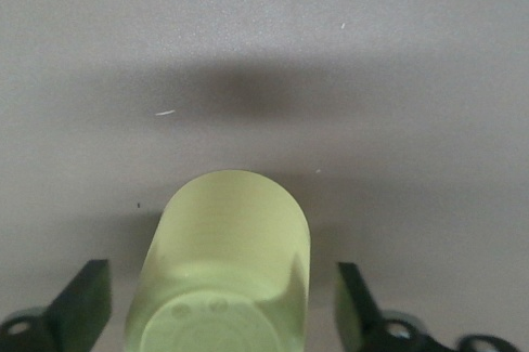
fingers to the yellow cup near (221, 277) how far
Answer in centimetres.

Right now, the yellow cup near (221, 277) is 4 cm from the gripper tips.

